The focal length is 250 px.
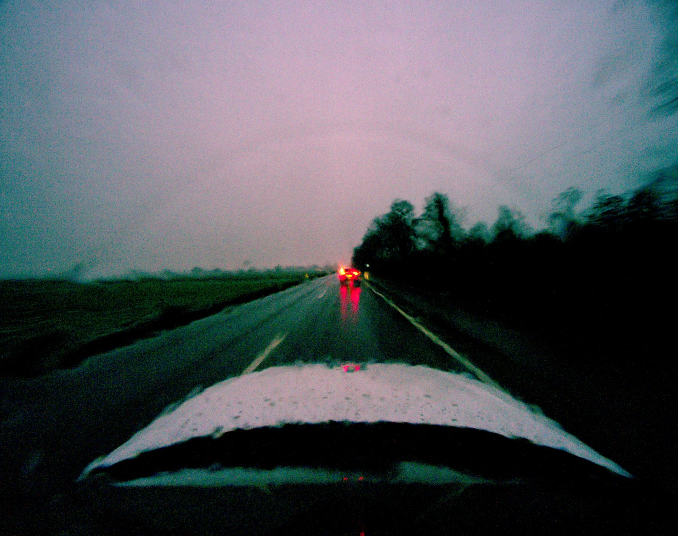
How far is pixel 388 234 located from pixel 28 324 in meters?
41.0

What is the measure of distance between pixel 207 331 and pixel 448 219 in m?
30.7

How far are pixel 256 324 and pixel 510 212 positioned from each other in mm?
48980

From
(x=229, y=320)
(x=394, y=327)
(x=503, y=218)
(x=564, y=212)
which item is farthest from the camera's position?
(x=503, y=218)

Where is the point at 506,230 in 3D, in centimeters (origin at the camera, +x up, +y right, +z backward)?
(633, 2871, -4478)

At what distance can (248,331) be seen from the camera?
6.59 m

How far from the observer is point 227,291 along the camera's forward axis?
36206 millimetres

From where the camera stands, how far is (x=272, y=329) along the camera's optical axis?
21.4 feet

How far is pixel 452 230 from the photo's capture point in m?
31.4

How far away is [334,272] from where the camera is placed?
2312cm

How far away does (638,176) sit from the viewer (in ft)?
28.0

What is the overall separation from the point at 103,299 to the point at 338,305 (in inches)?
1398

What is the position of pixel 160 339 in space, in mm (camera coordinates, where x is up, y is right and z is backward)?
(-1896, -4855, -6724)

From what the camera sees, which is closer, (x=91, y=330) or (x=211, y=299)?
(x=91, y=330)

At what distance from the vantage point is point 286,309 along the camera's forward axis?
394 inches

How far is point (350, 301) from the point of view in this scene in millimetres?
22923

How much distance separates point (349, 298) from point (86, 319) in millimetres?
17922

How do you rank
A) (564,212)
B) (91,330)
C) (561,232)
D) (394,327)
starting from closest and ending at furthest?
(394,327)
(561,232)
(91,330)
(564,212)

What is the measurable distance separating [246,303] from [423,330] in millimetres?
9110

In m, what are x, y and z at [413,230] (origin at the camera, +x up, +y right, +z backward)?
(6.24, 12.24, -44.18)

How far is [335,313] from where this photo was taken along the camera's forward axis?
8709 millimetres

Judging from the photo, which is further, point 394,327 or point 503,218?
point 503,218

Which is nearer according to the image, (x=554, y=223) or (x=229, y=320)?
(x=229, y=320)
